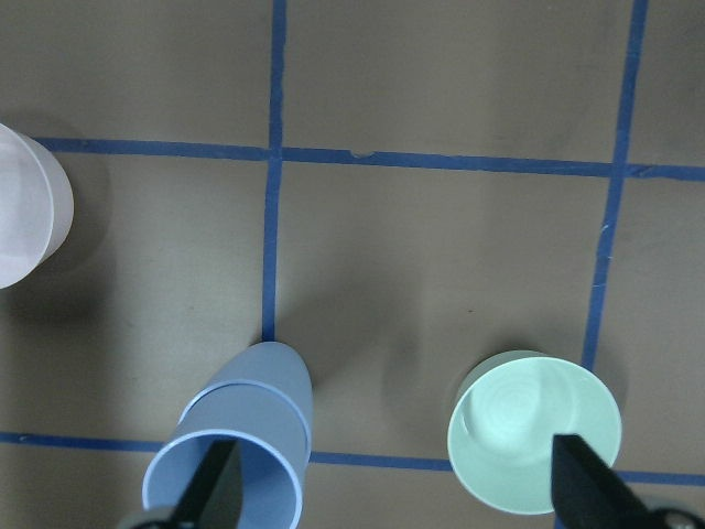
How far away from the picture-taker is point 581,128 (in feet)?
1.171

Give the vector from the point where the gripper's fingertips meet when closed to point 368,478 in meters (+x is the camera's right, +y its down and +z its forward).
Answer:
(-0.001, 0.117, 0.257)

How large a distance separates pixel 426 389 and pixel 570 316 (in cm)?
12.1

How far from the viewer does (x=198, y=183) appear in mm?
374

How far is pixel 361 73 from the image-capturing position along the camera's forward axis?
355mm

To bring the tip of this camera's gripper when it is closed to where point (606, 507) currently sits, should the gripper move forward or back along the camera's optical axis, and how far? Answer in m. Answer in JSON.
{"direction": "back", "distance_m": 0.047}

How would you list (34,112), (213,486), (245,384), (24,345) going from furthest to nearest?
1. (24,345)
2. (34,112)
3. (245,384)
4. (213,486)

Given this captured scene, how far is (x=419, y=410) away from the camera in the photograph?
40.3cm

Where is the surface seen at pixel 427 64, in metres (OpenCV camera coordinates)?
(0.050, -0.138, 0.352)

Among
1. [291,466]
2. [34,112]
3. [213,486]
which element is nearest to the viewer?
[213,486]

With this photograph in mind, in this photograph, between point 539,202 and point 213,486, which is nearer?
point 213,486

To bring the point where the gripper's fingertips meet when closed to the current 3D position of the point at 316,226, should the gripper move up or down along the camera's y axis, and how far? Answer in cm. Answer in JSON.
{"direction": "up", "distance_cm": 8.6}

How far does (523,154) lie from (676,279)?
0.148m

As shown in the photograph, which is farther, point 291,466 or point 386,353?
point 386,353

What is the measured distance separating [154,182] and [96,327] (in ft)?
0.409

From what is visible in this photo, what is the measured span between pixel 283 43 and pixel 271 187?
0.099 metres

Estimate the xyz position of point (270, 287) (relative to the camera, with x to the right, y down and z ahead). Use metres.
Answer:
(-0.064, 0.017, 0.388)

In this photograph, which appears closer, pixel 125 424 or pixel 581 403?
pixel 581 403

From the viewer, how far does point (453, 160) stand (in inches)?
14.35

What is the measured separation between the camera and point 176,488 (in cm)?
27.3

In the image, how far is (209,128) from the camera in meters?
0.366

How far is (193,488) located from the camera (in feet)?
0.389

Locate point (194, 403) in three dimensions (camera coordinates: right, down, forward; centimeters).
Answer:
(-9.3, 8.1, 29.6)

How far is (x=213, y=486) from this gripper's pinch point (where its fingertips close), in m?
0.060

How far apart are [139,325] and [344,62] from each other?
250 millimetres

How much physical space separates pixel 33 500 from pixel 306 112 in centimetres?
39.6

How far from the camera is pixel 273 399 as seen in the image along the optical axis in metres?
0.293
